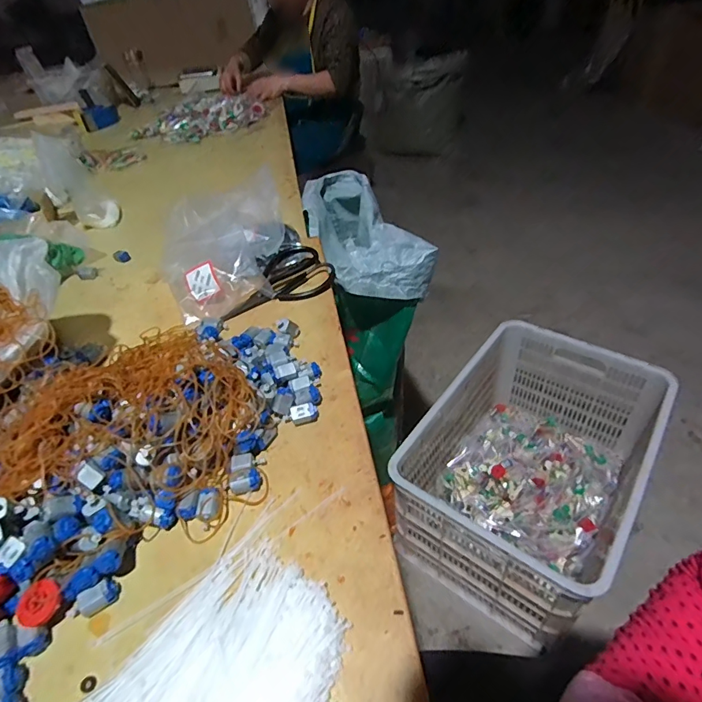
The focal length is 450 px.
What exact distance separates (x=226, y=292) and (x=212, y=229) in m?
0.100

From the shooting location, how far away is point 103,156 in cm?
116.4

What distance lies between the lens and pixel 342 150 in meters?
1.834

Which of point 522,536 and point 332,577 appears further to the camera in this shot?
point 522,536

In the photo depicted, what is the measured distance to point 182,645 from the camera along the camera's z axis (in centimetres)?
32.8

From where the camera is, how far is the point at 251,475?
1.372 ft

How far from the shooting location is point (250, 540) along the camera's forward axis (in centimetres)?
38.7

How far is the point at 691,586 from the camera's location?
12.18 inches

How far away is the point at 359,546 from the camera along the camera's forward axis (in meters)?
0.373

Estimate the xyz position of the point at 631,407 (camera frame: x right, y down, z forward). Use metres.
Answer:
(0.700, 0.142, 1.120)

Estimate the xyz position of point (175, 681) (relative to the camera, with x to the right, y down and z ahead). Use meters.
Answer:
(-0.121, 0.228, 0.309)

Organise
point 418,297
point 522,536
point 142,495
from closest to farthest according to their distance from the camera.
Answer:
point 142,495 → point 418,297 → point 522,536

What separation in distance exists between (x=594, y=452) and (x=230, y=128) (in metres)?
1.372

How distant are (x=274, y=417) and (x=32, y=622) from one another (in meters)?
0.251

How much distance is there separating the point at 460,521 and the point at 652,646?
54.1cm

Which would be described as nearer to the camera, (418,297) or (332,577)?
(332,577)

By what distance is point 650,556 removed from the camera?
3.283 ft

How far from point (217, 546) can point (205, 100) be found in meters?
1.468

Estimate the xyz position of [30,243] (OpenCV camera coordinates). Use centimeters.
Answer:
(-36.0, -12.1, 50.5)

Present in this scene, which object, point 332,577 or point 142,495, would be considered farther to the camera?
point 142,495

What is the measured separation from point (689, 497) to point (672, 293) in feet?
3.463

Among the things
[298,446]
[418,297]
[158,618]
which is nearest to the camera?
[158,618]

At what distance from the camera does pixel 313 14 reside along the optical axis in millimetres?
1610
